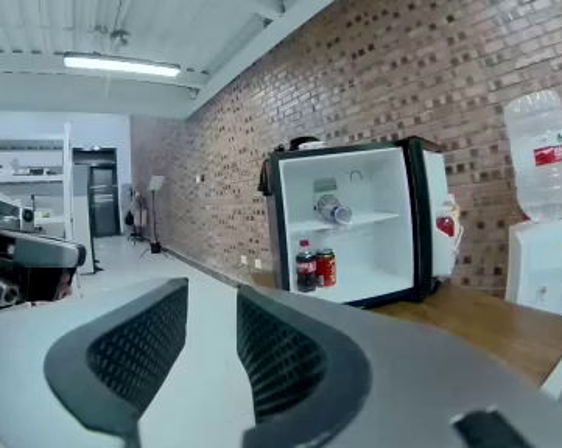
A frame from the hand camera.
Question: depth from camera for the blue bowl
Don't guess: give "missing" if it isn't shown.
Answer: missing

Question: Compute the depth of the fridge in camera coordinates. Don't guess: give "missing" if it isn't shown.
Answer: The photo places the fridge at a depth of 0.74 meters.

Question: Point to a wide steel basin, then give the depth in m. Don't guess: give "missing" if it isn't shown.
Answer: missing

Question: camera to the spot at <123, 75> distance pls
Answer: The spot at <123, 75> is at a depth of 2.20 meters.

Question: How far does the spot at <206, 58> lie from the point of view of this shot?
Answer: From the lens, the spot at <206, 58> is about 2.41 meters away.

